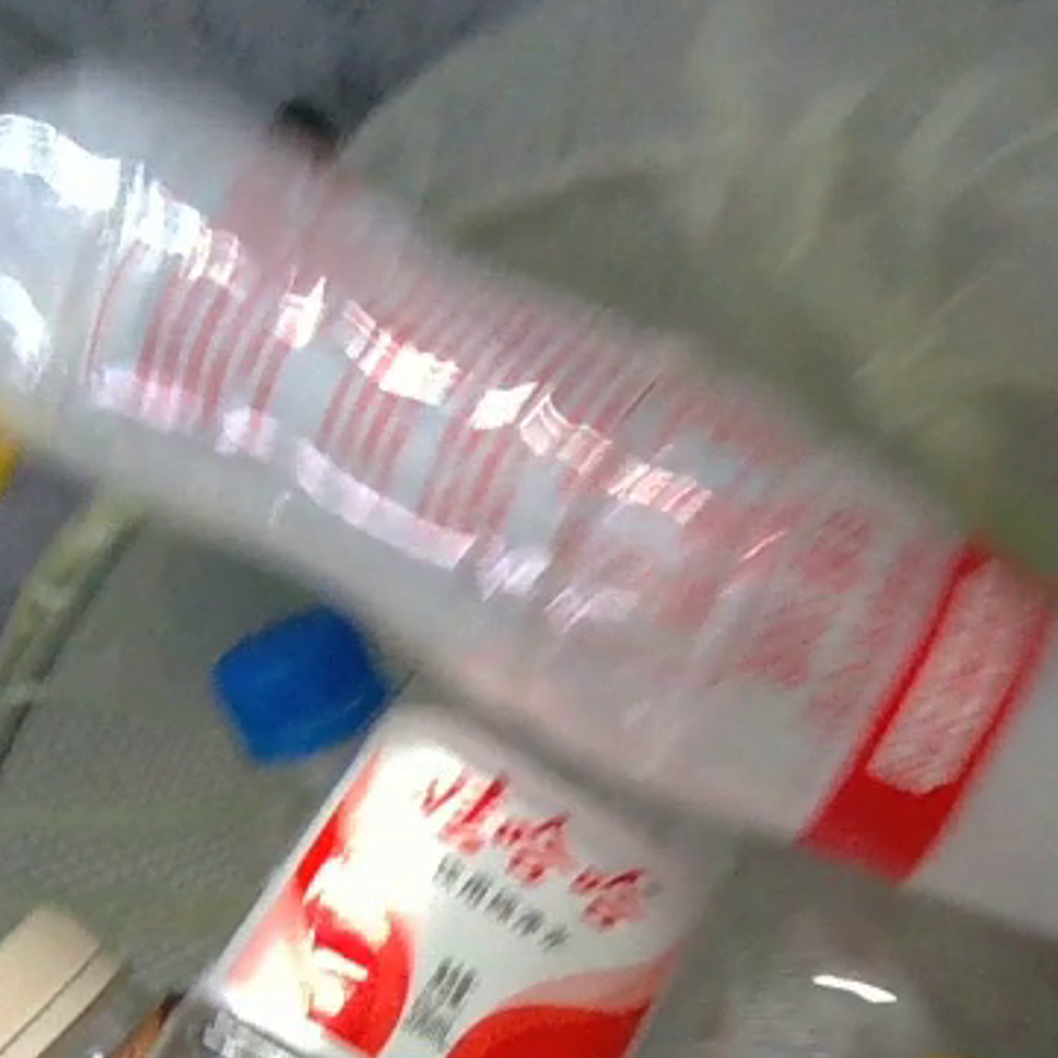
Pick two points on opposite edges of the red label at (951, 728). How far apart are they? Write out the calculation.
True size ≈ 1.4 cm
Edges: (888, 693), (991, 750)
Size in the image = √((991 − 888)² + (750 − 693)²) = 118 px
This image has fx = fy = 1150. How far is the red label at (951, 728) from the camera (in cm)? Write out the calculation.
Distance = focal length × true size / size in the image = 1150 × 1.4 / 118 = 13.6 cm
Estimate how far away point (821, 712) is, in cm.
13.5
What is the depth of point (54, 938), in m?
0.19
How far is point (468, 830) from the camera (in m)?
0.16
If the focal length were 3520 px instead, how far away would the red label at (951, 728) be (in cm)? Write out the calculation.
Distance = focal length × true size / size in the image = 3520 × 1.4 / 118 = 41.8 cm
